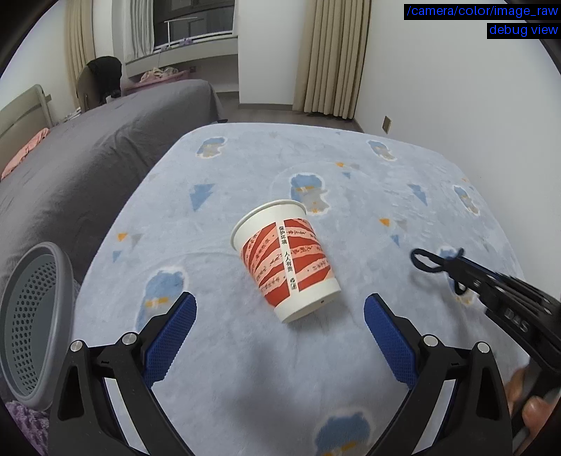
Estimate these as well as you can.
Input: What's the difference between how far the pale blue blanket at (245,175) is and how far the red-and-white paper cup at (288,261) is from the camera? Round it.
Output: By about 0.16 m.
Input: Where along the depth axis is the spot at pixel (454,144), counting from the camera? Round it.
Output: Around 0.51 m.
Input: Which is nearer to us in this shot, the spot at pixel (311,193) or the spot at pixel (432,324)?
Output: Looks like the spot at pixel (432,324).
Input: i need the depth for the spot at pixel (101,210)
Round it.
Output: The depth is 0.42 m.
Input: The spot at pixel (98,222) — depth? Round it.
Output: Looks like 0.41 m.
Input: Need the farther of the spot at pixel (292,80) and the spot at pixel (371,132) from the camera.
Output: The spot at pixel (292,80) is more distant.
